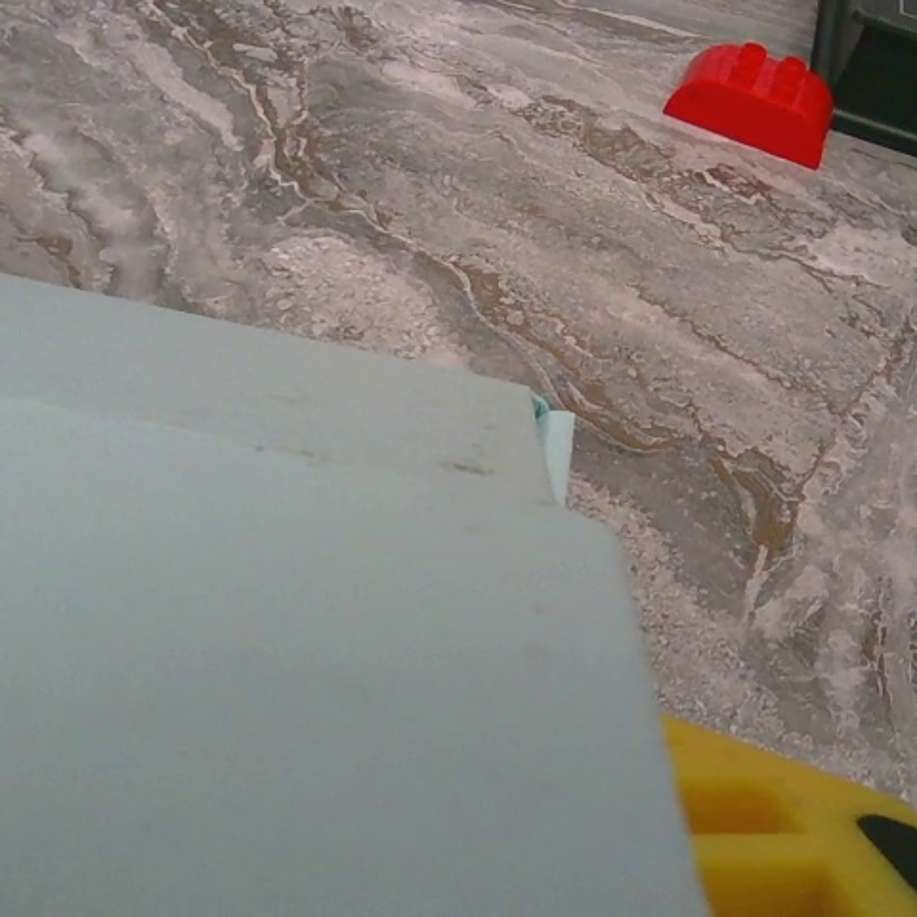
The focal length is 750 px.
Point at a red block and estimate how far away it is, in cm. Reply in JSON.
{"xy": [759, 100], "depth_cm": 27.4}
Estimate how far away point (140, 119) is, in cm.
24.1
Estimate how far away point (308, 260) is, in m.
0.218
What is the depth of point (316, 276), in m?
0.216
